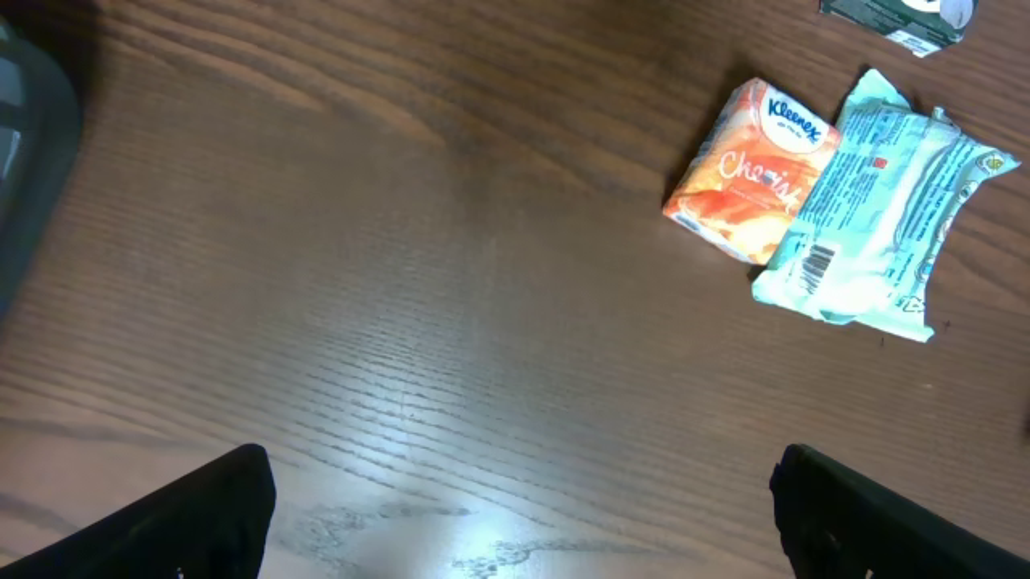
The width of the orange Kleenex pack at x=752, y=171 is 53 mm.
The distance between the lens and the orange Kleenex pack at x=752, y=171 is 241 mm.
Tip to tip, the orange Kleenex pack at x=752, y=171 measures about 74 mm.
